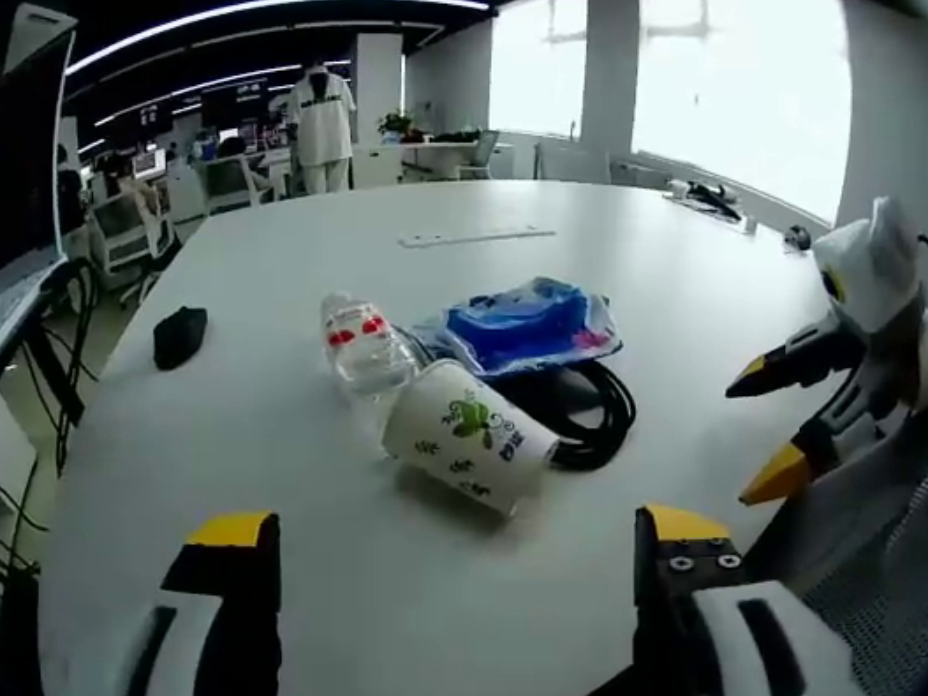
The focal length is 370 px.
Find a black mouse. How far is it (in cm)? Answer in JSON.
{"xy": [178, 335], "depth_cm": 30.8}
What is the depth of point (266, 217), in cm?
78.3
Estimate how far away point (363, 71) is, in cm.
425.2
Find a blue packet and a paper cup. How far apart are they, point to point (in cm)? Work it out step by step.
Blue packet: pixel (536, 326), depth ≈ 29.4 cm
Paper cup: pixel (453, 429), depth ≈ 18.8 cm
Gap in the image plane ≈ 8.8 cm
Depth gap = 29.4 - 18.8 = 10.6 cm
Distance = √(gap in the image plane² + depth gap²) = √(8.8² + 10.6²) = 13.8 cm
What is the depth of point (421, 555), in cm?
18.1
